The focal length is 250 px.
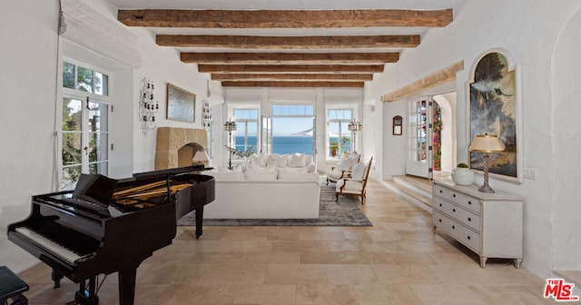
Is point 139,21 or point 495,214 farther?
point 139,21

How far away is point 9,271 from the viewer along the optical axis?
5.90ft

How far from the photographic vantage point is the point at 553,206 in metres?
2.49

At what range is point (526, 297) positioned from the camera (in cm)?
229

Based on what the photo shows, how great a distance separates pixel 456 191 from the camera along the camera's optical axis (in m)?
3.21

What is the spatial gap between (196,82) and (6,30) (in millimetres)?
4664

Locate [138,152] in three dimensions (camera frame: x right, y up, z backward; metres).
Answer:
(-2.74, -0.01, -4.51)

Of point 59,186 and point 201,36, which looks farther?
point 201,36

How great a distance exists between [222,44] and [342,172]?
14.2 ft

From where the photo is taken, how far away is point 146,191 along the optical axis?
9.44 ft

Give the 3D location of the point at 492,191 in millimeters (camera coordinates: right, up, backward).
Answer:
(2389, -467, -2963)

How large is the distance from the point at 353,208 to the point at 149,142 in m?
4.22

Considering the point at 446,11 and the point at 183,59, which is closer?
the point at 446,11

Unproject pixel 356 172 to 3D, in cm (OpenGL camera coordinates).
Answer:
(150, -47, -572)

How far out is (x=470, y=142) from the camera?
12.0ft

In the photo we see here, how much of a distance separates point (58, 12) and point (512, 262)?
239 inches

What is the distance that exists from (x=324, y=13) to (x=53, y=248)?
4274 mm

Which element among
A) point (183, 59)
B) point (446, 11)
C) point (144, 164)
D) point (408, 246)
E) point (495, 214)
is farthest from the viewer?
point (183, 59)

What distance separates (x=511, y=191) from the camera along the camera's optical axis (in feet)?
9.66

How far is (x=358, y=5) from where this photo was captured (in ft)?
12.6

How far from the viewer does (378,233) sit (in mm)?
3775

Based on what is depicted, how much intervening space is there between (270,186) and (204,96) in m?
4.65

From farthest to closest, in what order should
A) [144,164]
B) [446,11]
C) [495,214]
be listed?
[144,164]
[446,11]
[495,214]
